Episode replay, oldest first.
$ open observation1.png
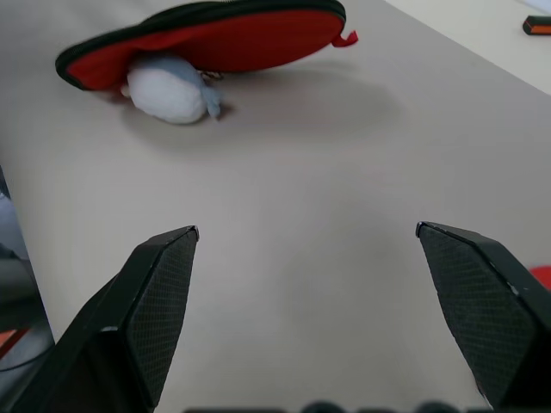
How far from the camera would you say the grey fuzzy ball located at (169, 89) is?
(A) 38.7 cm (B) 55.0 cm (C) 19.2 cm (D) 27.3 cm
D
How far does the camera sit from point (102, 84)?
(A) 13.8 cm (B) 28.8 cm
B
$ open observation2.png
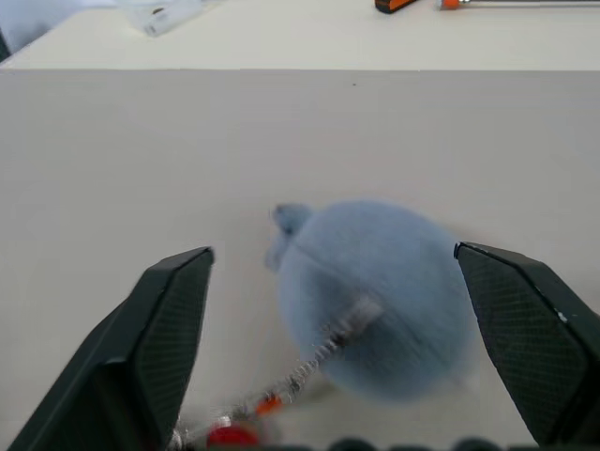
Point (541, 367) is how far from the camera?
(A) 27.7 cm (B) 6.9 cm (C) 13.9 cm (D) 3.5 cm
B
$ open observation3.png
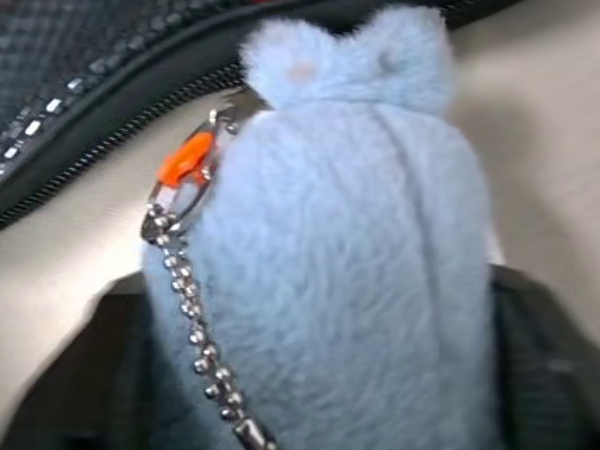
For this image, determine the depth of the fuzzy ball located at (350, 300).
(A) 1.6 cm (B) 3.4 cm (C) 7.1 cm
C
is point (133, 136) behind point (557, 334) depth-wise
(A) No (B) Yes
B
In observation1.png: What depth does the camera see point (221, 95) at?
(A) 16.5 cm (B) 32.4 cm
B
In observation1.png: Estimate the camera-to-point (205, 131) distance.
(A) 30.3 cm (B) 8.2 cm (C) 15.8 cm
A
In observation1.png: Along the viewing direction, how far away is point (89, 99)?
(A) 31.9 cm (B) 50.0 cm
A
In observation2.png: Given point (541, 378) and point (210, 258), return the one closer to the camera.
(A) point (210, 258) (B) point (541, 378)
B
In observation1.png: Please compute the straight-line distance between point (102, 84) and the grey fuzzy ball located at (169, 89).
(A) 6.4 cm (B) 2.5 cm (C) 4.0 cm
A
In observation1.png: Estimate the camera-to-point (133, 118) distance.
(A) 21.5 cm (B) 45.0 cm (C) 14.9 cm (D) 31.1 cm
D
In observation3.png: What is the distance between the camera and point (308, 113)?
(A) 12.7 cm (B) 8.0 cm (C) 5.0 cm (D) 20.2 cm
B
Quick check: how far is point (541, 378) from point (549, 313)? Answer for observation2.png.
1.3 cm
